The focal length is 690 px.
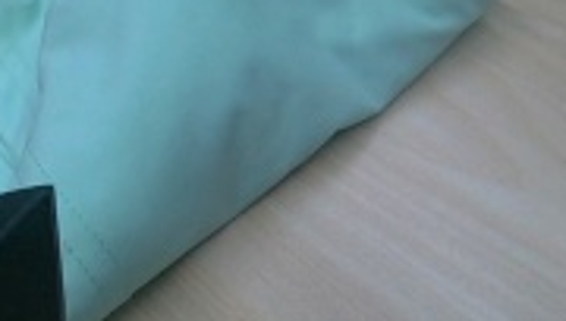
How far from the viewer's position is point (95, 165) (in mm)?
147

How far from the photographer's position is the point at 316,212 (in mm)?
176

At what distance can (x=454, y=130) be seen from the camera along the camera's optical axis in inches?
7.44

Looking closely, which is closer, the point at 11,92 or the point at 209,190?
the point at 209,190

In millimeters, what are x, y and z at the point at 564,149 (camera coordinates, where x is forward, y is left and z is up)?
(182, -76, 3)

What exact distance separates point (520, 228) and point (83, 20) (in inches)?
4.70

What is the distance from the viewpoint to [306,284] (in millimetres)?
164

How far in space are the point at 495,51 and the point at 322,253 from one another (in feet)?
0.287

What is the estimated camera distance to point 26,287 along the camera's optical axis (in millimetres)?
81

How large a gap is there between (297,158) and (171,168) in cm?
3.9

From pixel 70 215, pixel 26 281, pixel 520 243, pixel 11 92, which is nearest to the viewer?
pixel 26 281

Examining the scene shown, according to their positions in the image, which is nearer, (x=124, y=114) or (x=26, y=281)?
(x=26, y=281)

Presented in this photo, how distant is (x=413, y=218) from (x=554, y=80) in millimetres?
65

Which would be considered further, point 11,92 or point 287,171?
point 11,92

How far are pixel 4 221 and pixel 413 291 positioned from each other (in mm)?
106

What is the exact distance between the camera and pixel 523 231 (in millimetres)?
167

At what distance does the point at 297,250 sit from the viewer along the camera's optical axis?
17.0 centimetres

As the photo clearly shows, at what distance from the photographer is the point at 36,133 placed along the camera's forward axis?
0.155 metres

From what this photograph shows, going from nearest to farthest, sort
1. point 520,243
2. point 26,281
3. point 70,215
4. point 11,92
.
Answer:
point 26,281, point 70,215, point 520,243, point 11,92

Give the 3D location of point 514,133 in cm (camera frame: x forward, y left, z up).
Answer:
(18.7, -6.4, 0.7)

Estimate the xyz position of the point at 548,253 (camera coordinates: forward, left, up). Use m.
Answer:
(0.163, -0.064, -0.022)

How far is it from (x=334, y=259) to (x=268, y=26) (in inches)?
2.37

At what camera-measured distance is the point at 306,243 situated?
0.171m
